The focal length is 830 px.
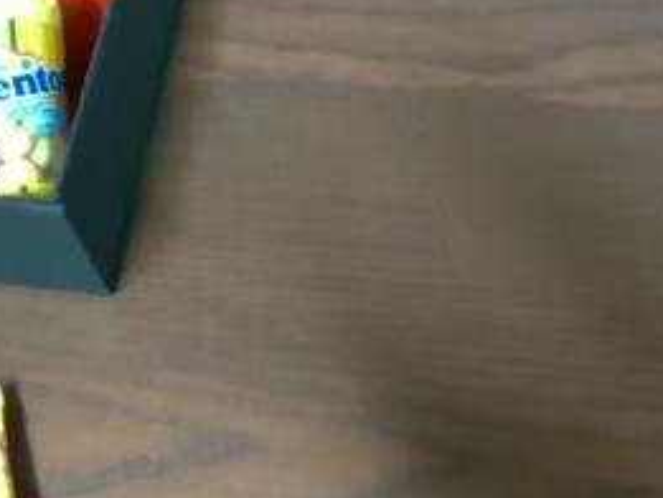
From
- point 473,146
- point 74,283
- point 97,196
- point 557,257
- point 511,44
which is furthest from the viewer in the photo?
point 511,44

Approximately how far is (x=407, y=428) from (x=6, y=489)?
157 mm

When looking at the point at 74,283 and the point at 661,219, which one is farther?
the point at 661,219

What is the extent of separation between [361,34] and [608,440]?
0.226 meters

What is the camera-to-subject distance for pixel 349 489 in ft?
1.038

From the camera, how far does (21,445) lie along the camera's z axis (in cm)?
32.0

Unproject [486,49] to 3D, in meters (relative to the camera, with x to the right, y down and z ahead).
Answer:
(0.075, -0.097, 0.419)

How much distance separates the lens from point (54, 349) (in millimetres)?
341

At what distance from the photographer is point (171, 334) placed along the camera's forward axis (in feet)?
1.132

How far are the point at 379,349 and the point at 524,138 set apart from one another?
0.412 feet

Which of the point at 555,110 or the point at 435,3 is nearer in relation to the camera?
the point at 555,110

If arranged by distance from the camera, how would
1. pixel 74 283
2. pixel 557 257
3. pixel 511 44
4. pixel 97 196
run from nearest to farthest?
pixel 97 196, pixel 74 283, pixel 557 257, pixel 511 44

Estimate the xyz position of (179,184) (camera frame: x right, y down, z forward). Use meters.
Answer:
(-0.071, -0.030, 0.380)

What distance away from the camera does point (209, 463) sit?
12.57 inches

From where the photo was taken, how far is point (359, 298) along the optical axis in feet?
1.163

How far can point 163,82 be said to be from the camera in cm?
40.3

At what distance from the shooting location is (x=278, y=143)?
392 mm

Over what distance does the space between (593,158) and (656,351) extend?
95 mm

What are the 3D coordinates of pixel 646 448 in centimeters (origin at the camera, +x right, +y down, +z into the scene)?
(12.2, 7.8, 32.7)

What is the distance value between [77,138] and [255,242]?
99 millimetres

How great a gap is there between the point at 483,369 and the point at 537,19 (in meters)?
0.189

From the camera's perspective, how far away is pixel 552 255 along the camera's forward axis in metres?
0.366

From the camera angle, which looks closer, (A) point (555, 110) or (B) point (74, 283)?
(B) point (74, 283)
